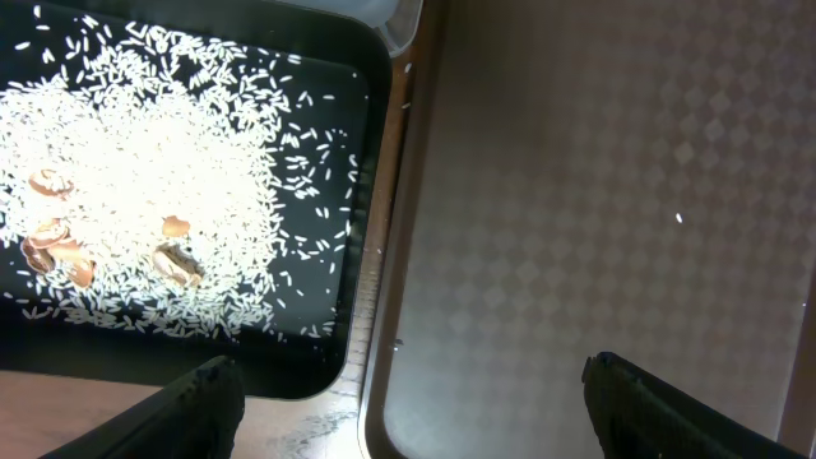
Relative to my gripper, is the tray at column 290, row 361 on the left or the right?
Going by the photo, left.

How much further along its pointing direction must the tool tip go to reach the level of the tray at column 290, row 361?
108 millimeters from the fingertips.

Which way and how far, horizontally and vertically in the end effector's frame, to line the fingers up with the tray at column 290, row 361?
Move the gripper 69 millimeters to the left and 99 millimeters down.

